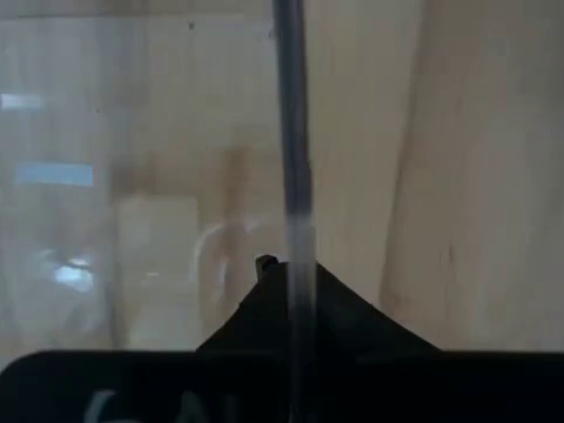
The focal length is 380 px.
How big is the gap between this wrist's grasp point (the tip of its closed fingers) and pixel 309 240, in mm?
85

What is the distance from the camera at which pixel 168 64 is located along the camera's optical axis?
17.1 centimetres

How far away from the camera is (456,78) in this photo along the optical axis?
0.168 meters

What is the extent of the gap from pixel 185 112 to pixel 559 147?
171 mm

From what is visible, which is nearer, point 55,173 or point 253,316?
point 253,316

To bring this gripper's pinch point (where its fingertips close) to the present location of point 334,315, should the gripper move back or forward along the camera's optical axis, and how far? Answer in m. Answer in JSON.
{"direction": "back", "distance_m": 0.037}

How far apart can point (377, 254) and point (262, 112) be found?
3.55 inches

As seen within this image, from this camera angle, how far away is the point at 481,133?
17.5cm

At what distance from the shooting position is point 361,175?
0.599 feet

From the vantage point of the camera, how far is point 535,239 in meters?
0.188

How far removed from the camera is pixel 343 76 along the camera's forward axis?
0.560ft

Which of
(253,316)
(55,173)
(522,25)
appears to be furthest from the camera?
(55,173)

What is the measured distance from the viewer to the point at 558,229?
0.612 feet

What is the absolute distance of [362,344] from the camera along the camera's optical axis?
0.203 ft

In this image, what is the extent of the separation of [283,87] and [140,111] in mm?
68

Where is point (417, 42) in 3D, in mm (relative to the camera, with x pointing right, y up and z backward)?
(58, 72, -165)

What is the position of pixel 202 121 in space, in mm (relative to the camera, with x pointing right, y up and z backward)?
(-37, 42, -178)

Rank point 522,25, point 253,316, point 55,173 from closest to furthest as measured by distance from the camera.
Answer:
point 253,316 → point 522,25 → point 55,173

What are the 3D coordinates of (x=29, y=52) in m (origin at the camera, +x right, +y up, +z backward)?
(-0.117, 0.074, -0.170)

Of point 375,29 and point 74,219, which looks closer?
point 375,29

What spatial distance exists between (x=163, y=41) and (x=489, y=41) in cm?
14.0

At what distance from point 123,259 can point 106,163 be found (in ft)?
0.169

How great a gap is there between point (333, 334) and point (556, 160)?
0.537ft

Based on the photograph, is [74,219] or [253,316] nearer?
[253,316]

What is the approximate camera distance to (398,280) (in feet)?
0.648

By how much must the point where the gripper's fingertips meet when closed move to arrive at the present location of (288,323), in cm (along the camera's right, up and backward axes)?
(-0.4, 0.0, 4.1)

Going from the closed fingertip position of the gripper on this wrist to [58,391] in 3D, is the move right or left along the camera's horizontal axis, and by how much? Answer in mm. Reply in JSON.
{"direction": "left", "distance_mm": 25}
